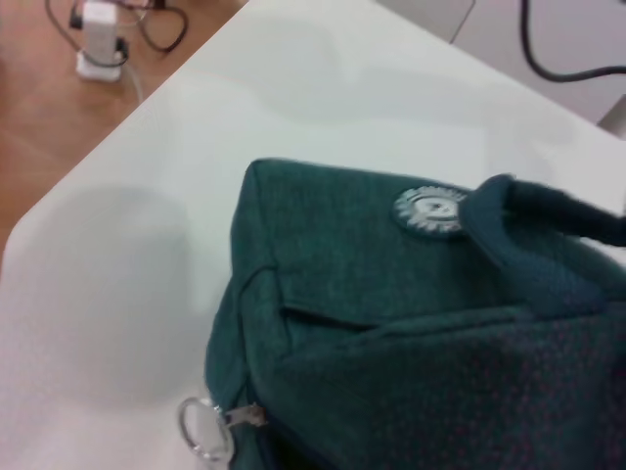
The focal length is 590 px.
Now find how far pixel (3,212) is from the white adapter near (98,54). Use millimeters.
~568 millimeters

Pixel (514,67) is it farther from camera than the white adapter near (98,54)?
no

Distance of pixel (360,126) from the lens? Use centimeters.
~49.6 centimeters

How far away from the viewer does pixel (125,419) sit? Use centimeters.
~30.8 centimeters

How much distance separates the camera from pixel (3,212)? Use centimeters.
~144.3 centimeters

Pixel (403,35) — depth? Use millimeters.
~588 millimeters

